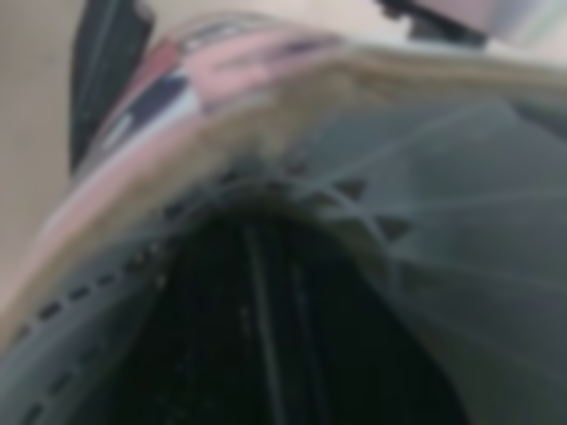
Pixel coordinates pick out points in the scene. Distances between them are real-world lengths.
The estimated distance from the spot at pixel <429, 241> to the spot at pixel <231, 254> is 3.4 centimetres.
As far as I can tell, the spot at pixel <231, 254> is 7.5 centimetres from the camera.
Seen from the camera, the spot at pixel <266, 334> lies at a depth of 6.6 centimetres.
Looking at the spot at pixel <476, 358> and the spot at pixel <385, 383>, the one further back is the spot at pixel <476, 358>.
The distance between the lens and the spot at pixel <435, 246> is 9.7 centimetres.
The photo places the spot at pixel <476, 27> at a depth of 8.2 centimetres.
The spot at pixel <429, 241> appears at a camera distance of 9.7 centimetres.
